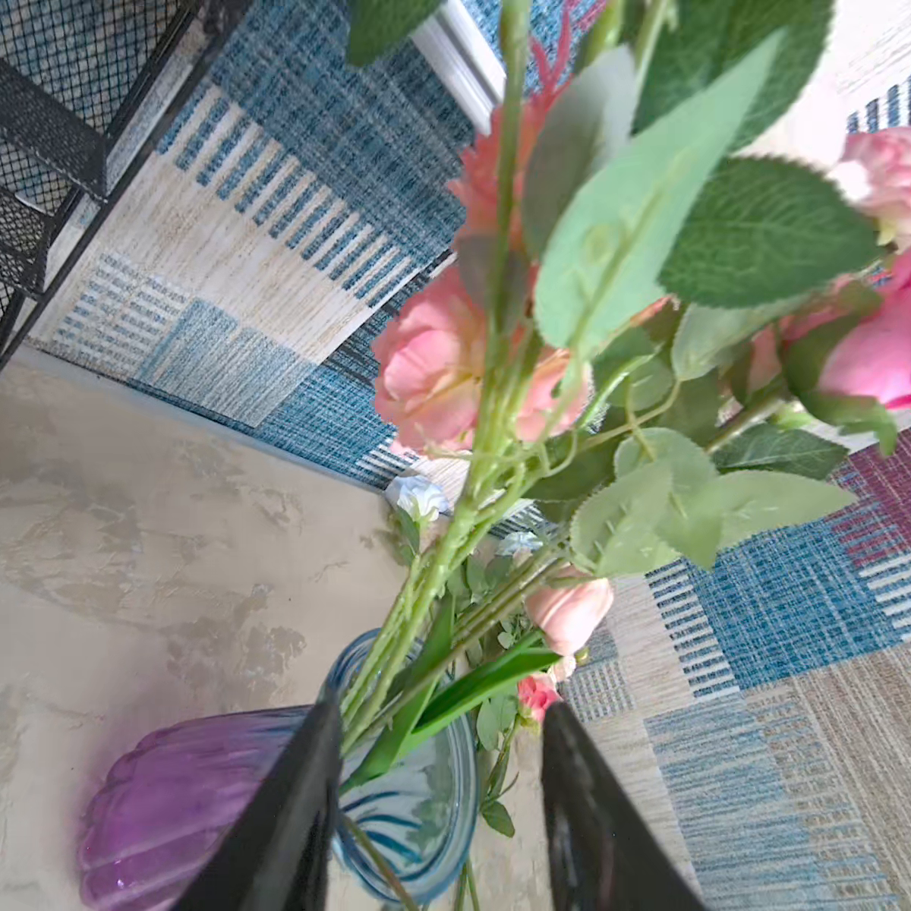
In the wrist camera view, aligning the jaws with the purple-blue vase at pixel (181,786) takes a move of 5.1 inches left and 6.8 inches down.
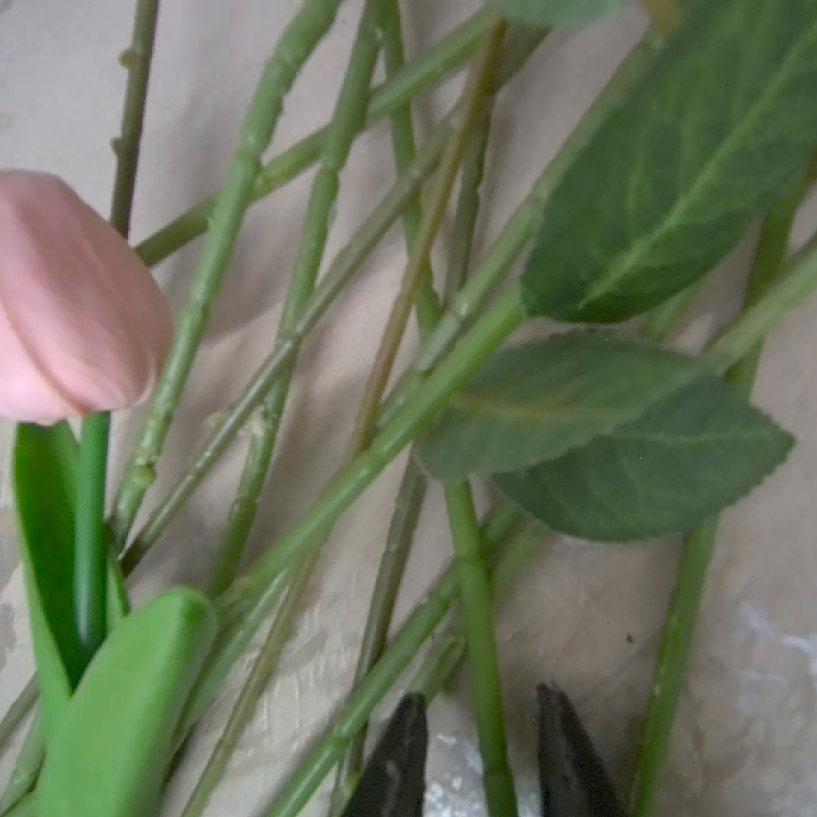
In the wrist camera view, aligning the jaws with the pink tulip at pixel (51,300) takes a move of 2.8 inches left and 2.7 inches up.
